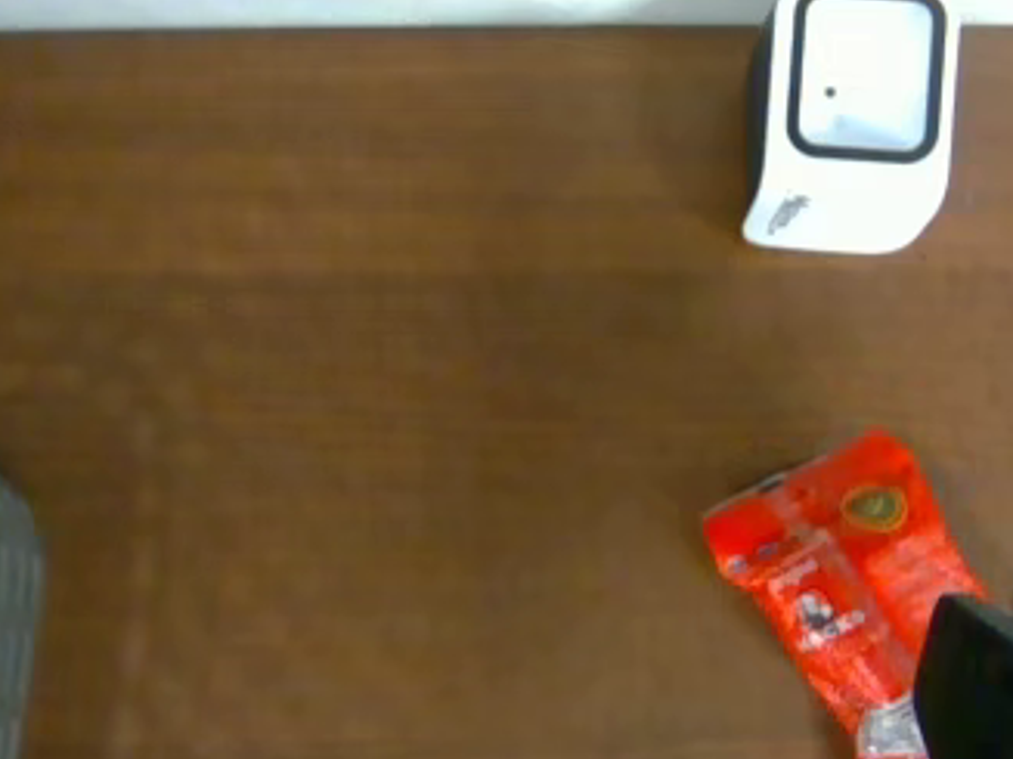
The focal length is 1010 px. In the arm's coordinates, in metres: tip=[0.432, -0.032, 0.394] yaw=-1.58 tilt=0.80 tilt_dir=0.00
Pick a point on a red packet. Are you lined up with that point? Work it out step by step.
Red packet: at (834, 546)
Going straight down, the gripper lands at: (432, 666)
Gap right in the picture ≈ 0.184 m
Gap up in the picture ≈ 0.053 m
Picture right, in the arm's axes = (cos(yaw), sin(yaw)) = (cos(-1.58), sin(-1.58)) = (-0.009, -1.000)
Picture up, in the arm's axes = (-sin(yaw), cos(yaw)) = (1.000, -0.009)
Move = gap right * picture right + gap up * picture up = 0.184 * (-0.009, -1.000) + 0.053 * (1.000, -0.009) = (0.051, -0.184) m
New position = tip + move = (0.432, -0.032) + (0.051, -0.184) = (0.483, -0.216) m
Distance to move = sqrt(0.051^2 + (-0.184)^2) = 0.191 m
Lined up (within 0.02 m)? 0.191 >= 0.02, so no
